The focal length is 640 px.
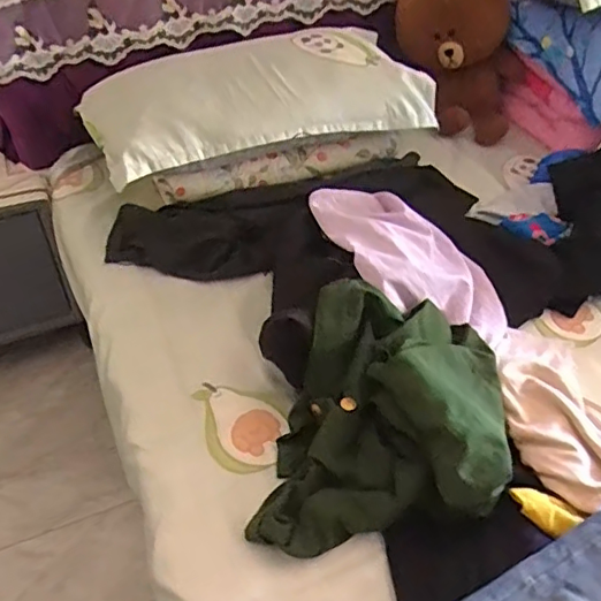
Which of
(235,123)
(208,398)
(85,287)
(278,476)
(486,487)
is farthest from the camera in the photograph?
(235,123)

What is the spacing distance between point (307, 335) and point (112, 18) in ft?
3.70

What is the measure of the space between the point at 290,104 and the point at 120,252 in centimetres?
48.3

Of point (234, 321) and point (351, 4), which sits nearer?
point (234, 321)

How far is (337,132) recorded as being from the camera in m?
1.36

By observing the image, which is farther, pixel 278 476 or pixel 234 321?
pixel 234 321

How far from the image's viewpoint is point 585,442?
0.92 m

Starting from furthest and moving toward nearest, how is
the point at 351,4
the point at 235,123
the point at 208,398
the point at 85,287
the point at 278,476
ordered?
the point at 351,4 > the point at 235,123 > the point at 85,287 > the point at 208,398 > the point at 278,476

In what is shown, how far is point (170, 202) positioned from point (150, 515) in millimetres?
697

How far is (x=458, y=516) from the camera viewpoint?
0.84 m

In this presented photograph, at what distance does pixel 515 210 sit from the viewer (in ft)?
4.46

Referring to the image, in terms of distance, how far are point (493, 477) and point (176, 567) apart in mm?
428

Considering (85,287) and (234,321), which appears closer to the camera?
(234,321)

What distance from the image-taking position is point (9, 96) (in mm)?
1702

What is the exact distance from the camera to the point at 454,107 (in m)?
1.70

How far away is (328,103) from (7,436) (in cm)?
112.6

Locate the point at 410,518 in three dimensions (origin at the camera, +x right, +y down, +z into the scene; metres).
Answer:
(0.146, 0.289, 0.851)

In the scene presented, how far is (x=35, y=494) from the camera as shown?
149.1 cm

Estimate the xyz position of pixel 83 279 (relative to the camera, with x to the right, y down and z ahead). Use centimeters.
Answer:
(-43.3, -4.3, 128.3)

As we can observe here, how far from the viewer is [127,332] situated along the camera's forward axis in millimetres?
1208

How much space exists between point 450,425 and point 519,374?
8.70 inches

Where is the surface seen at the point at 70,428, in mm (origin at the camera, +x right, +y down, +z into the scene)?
(-588, 329, 1644)

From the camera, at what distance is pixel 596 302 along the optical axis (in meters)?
1.22
